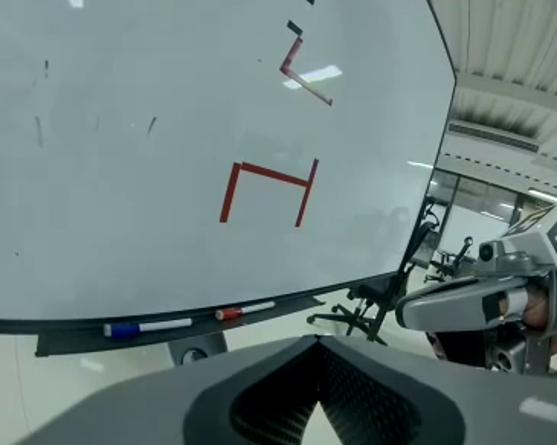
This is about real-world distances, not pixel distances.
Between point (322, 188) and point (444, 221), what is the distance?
3.795m

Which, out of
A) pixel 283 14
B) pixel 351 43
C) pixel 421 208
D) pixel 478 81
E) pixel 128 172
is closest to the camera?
pixel 128 172

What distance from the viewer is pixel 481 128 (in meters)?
2.243

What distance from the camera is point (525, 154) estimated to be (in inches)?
77.27

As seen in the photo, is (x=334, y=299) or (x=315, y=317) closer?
(x=315, y=317)

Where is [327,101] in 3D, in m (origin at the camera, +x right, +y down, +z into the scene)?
(0.076, -0.203, 0.351)

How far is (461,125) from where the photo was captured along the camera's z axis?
7.953ft

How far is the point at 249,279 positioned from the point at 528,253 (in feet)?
1.186

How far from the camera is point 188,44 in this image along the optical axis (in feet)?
0.691

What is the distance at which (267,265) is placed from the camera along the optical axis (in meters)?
0.388

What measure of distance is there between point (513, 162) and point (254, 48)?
13.166 ft

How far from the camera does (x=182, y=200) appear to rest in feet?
0.885

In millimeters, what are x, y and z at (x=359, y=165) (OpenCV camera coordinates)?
(169, -123, 459)

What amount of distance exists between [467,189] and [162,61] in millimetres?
4416

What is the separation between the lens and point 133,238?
0.245 m

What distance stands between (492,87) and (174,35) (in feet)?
9.329

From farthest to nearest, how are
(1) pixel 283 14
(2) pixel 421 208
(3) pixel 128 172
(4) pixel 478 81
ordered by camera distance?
(4) pixel 478 81
(2) pixel 421 208
(1) pixel 283 14
(3) pixel 128 172

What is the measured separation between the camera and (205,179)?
279 mm

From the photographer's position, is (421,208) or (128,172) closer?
(128,172)

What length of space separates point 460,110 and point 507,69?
110.5 cm

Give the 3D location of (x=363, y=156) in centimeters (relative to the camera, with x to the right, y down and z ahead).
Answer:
(17.9, -14.4, 45.8)

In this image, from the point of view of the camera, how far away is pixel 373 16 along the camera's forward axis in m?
0.338

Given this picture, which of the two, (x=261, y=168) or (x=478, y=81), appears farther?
(x=478, y=81)
